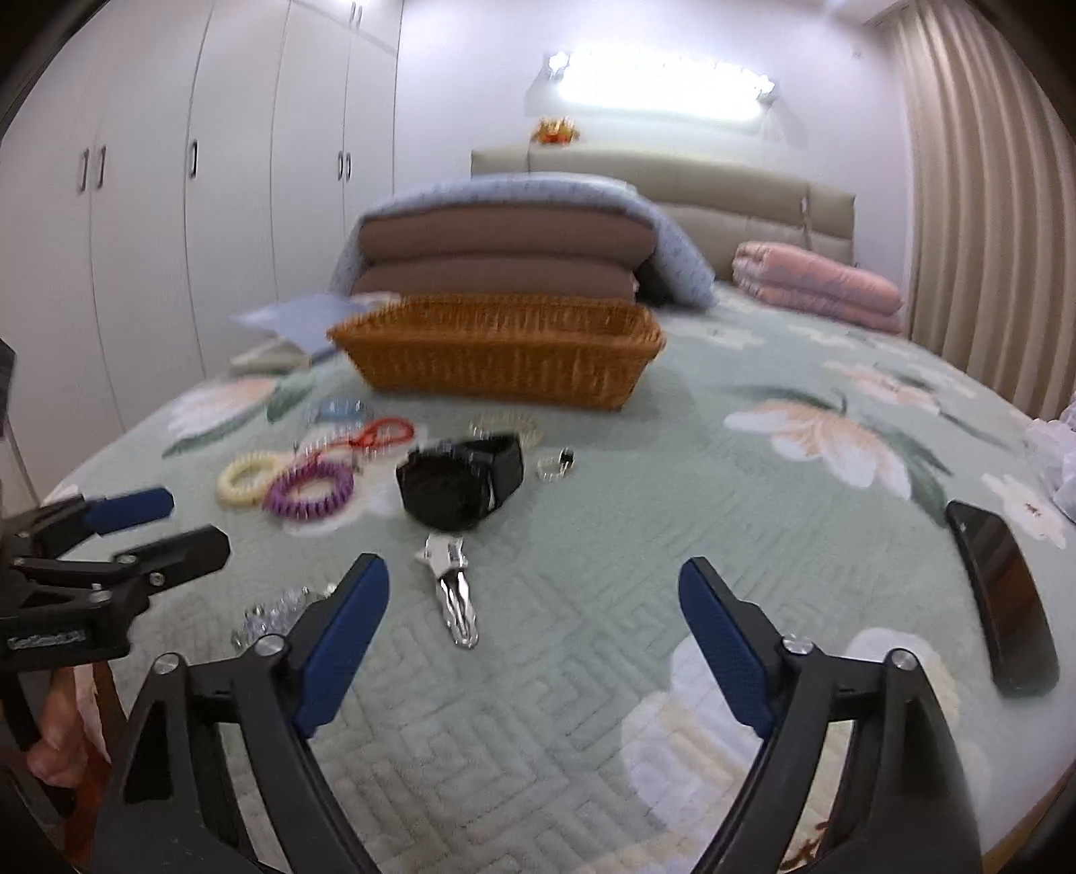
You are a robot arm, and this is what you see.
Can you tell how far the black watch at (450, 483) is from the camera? around 7.7 inches
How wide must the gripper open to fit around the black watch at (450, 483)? around 1.7 inches
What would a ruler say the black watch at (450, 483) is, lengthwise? around 2.5 inches
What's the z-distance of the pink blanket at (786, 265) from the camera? around 42.3 inches
